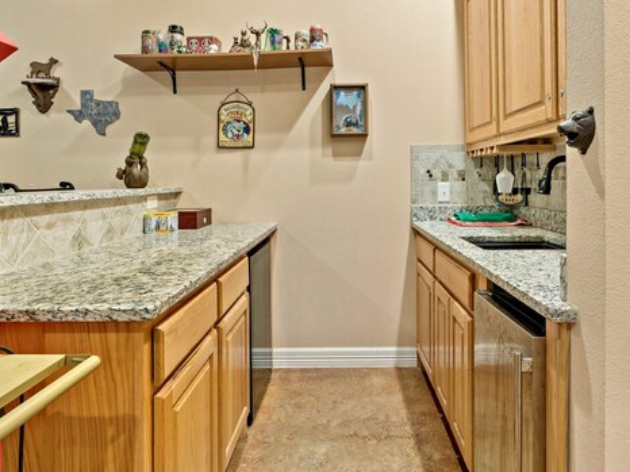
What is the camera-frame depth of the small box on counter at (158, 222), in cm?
224.0
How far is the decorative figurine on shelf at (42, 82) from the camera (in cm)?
265.8
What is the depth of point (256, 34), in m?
2.496
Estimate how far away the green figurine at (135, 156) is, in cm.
243.2
